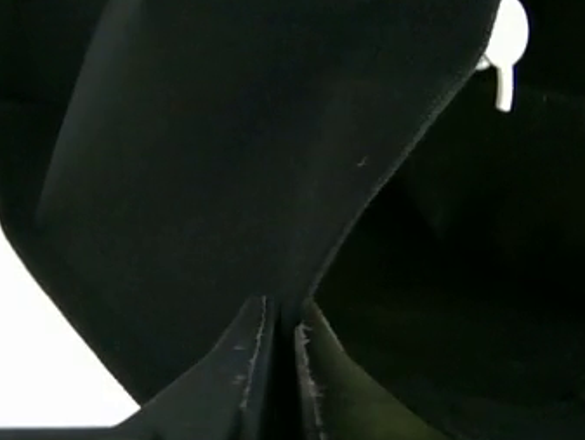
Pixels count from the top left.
The scene depth at the surface at [80, 357] is 14.0in.
The camera is separated from the surface at [419, 298] by 12.9in.
The distance from the camera to the surface at [467, 352] comes out to 11.2in.
The z-distance from the camera to the surface at [186, 9] is 7.3in.
A straight line from the surface at [2, 164] to the surface at [113, 180] would be 4.1in long.
Depth-wise, of the surface at [113, 180] and the surface at [2, 164], the nearer is the surface at [113, 180].
Along the camera's viewing axis, the surface at [375, 362] is 10.6in out.
